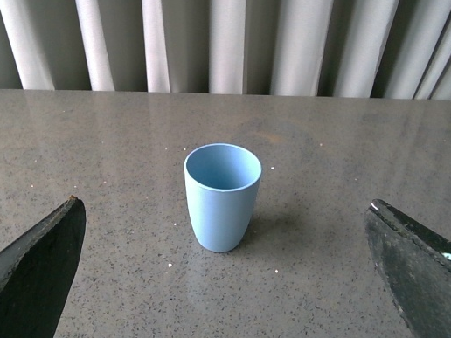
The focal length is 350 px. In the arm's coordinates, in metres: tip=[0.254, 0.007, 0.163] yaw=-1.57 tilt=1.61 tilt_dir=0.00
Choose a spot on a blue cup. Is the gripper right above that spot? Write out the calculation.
Blue cup: at (221, 196)
Where the gripper would land: below the image
Offset right in the image ≈ 0.024 m
Offset up in the image ≈ 0.178 m
Image right, in the arm's axes = (cos(yaw), sin(yaw)) = (cos(-1.57), sin(-1.57)) = (0.001, -1.000)
Image up, in the arm's axes = (-sin(yaw), cos(yaw)) = (1.000, 0.001)
Move = offset right × image right + offset up × image up = 0.024 × (0.001, -1.000) + 0.178 × (1.000, 0.001) = (0.178, -0.024) m
Goal = tip + move = (0.254, 0.007) + (0.178, -0.024) = (0.432, -0.017) m
Distance to move = √(0.178² + (-0.024)²) = 0.180 m
Lined up (within 0.02 m)? 0.180 ≥ 0.02, so no
